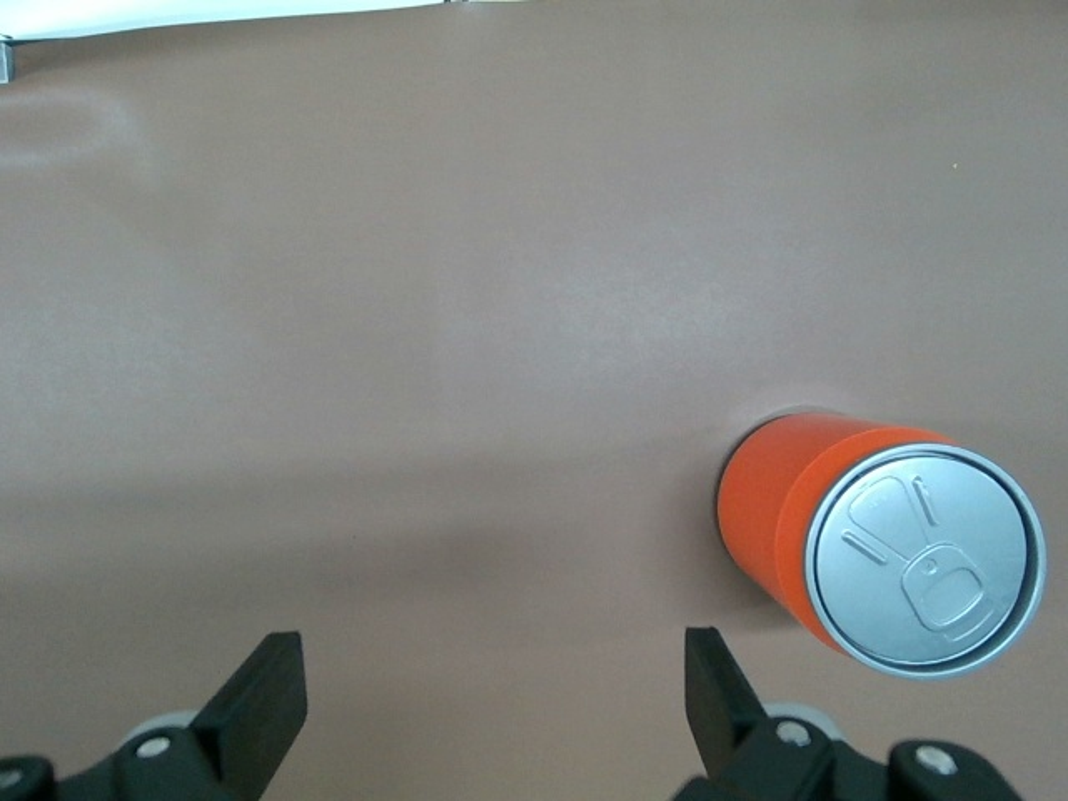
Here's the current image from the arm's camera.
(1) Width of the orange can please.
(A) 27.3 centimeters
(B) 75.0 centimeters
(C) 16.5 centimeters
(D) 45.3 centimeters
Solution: C
